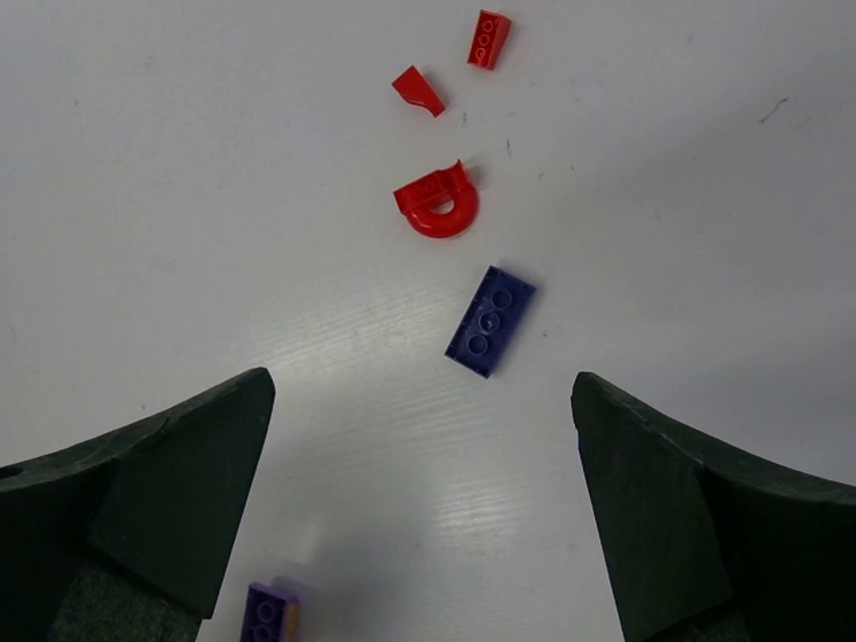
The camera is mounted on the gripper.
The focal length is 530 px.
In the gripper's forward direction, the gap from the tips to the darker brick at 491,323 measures 12.9 cm.
